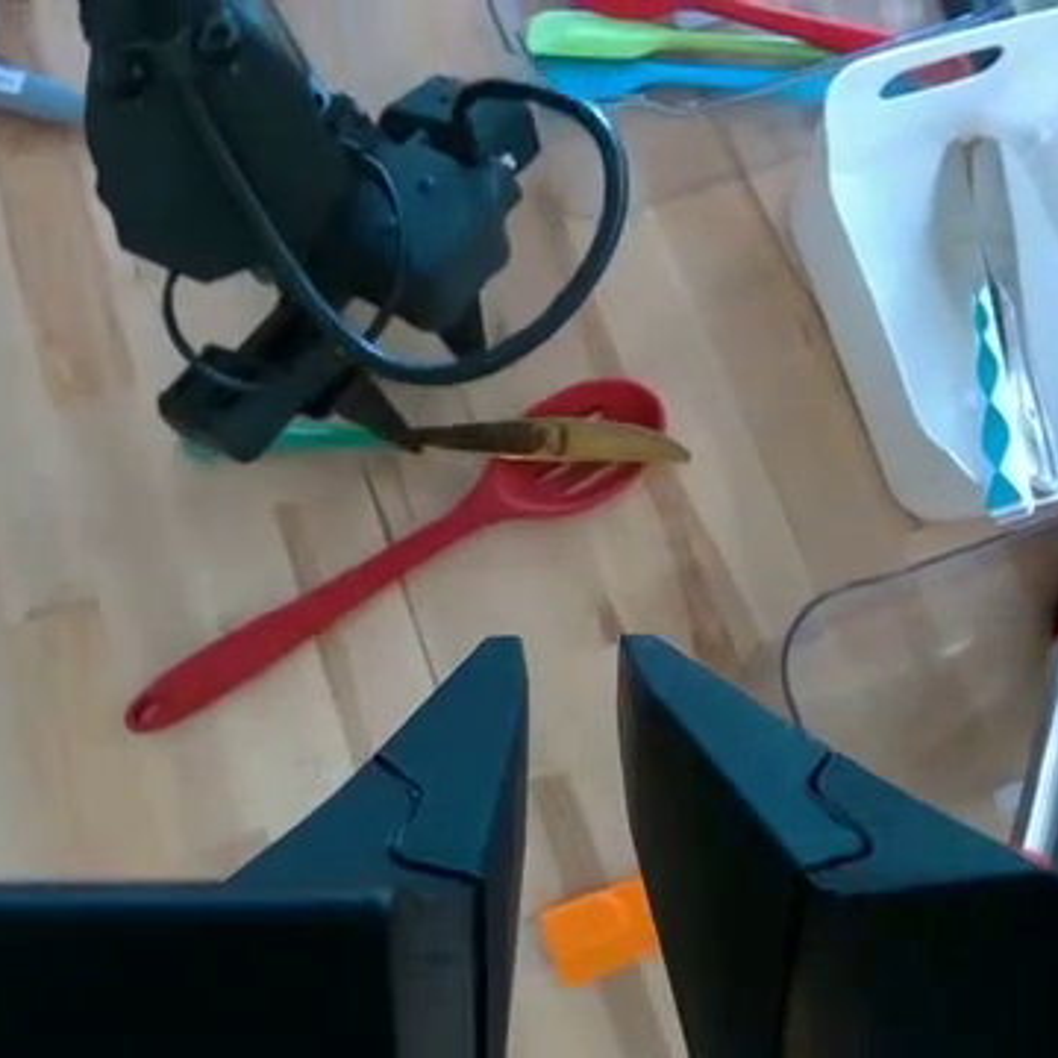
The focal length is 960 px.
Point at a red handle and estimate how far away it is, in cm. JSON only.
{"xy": [274, 633], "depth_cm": 41.6}
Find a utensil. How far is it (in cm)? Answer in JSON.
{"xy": [521, 495], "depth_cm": 42.6}
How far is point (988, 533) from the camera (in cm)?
43.4
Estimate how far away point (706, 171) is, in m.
0.476
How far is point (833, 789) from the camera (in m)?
0.070
